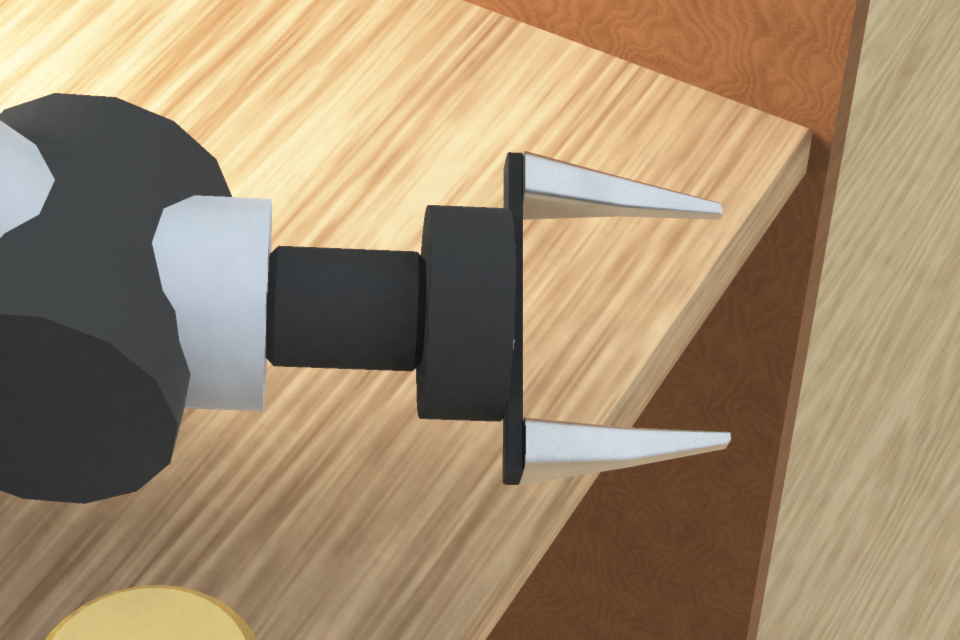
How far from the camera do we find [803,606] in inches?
64.19

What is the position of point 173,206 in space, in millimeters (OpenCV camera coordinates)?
(-107, -39, 753)

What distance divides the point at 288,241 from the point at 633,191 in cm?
20.8

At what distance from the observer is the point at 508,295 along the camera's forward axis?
2.436 feet

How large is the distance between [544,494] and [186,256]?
195mm

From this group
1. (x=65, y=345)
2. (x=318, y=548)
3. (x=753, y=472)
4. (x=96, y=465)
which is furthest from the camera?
(x=753, y=472)

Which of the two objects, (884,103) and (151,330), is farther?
(884,103)

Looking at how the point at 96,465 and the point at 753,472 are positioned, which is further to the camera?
the point at 753,472

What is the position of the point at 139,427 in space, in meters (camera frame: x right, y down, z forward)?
(-0.115, 0.036, 0.732)

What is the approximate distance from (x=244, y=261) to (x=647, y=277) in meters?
0.250

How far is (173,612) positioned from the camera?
2.240 ft

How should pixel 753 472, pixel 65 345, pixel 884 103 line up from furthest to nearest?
pixel 884 103 → pixel 753 472 → pixel 65 345

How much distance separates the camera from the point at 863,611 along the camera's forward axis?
5.341ft

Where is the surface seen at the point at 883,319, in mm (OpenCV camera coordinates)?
(341, 0, 1831)

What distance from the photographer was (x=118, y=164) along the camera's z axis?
74.9cm

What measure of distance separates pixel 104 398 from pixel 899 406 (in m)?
1.144

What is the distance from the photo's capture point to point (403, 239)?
0.952 metres

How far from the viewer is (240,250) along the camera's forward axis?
2.427ft

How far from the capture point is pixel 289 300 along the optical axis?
753 mm

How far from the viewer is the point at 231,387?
0.748m

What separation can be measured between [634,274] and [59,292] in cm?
31.0

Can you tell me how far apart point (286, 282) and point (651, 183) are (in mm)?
270
